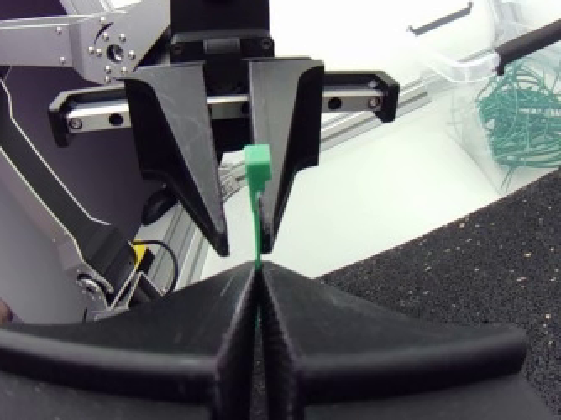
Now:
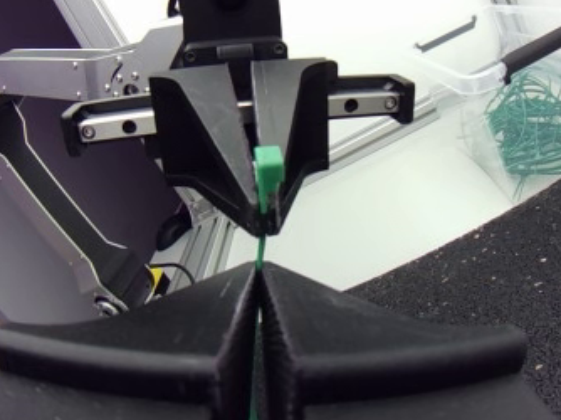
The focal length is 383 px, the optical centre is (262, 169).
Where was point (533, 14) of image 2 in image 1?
[531, 4]
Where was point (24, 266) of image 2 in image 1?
[10, 239]
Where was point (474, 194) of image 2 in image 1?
[460, 181]
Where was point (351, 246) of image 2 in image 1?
[335, 228]
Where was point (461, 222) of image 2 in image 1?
[445, 210]
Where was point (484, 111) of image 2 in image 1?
[475, 99]
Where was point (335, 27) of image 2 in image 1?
[327, 6]
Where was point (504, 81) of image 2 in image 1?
[497, 71]
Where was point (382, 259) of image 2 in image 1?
[364, 243]
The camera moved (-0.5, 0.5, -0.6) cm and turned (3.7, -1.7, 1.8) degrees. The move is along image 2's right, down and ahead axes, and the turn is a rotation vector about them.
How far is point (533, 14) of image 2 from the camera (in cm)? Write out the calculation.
In image 1: (531, 4)
Lens distortion: too large to triangulate
Depth ~ 37.2 cm
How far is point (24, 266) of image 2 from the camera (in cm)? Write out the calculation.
In image 1: (10, 239)
Lens distortion: too large to triangulate
Depth ~ 125.4 cm
